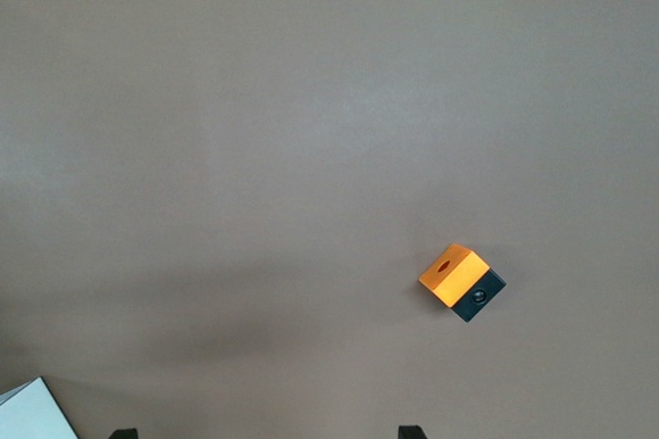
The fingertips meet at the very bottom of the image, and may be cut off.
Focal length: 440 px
1. Check whether the orange block lies right of the TCP.
Options: No | Yes
Yes
2. If the end effector travels 20 cm straight along where it's pointed, does it stop short of the orange block?
Options: Yes | No
Yes
